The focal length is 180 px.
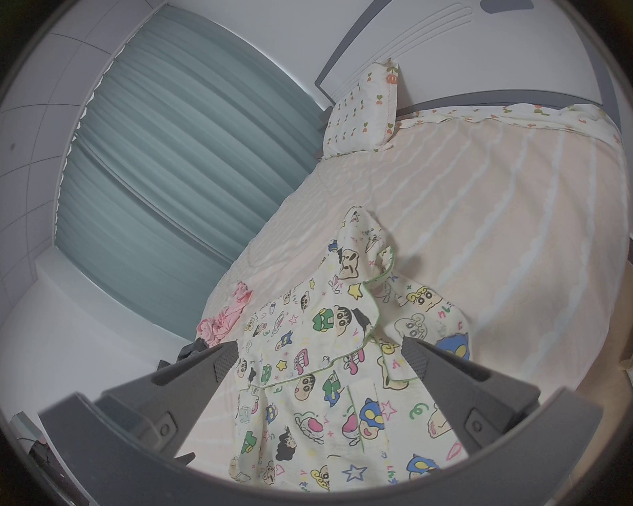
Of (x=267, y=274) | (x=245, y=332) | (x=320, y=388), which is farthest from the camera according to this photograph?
(x=267, y=274)

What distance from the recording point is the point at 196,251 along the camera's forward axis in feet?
5.164

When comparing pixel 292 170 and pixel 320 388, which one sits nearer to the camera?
pixel 320 388

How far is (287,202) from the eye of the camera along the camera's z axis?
1179 millimetres

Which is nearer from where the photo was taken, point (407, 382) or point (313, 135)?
point (407, 382)

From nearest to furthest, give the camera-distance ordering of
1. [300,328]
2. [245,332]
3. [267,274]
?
[300,328] < [245,332] < [267,274]

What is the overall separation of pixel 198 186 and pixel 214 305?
1031 mm

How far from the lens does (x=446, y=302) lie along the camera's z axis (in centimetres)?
18.6

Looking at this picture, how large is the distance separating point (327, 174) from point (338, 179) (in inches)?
8.06

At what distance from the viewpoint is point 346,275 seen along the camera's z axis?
0.233 meters

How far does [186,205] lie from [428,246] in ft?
5.963

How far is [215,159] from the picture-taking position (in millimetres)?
1258

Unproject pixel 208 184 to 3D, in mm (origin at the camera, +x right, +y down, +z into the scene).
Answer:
(-953, -608, 1335)

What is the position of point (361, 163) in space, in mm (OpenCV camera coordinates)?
(175, -347, 627)

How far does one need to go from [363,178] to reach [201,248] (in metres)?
1.686

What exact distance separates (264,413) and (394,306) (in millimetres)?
331

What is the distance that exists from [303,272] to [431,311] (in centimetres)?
34.2

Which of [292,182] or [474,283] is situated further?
[292,182]

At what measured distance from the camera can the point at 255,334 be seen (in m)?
0.455

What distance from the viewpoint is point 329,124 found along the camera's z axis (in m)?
0.982

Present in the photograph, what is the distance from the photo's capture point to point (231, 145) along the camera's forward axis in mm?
1246

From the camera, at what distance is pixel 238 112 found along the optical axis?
1140 millimetres

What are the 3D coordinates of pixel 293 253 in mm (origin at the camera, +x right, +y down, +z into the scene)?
(-80, 0, 607)
